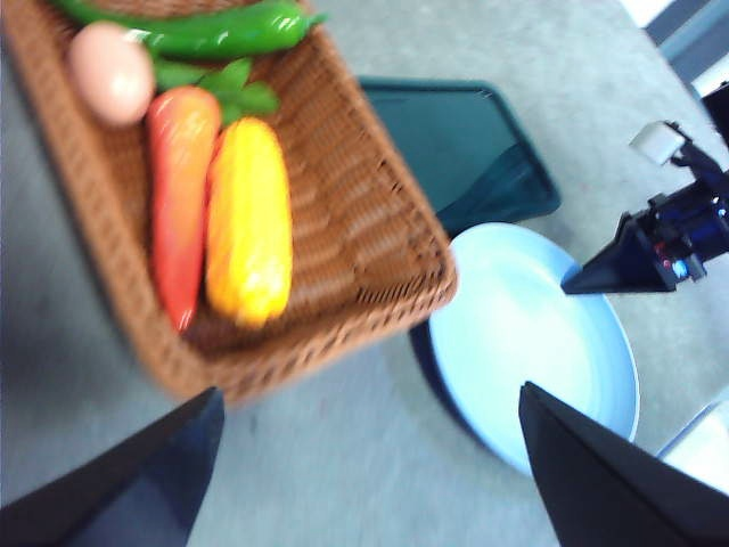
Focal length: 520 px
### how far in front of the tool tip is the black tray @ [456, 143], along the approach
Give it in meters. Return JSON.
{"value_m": 0.413}

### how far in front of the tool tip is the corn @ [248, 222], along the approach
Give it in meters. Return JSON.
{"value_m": 0.166}

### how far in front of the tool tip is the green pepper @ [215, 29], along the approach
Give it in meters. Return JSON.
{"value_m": 0.282}

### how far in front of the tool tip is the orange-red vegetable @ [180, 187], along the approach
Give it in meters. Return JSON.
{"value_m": 0.183}

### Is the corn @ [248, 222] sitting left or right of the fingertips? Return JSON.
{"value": "left"}

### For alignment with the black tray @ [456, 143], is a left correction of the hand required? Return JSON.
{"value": false}

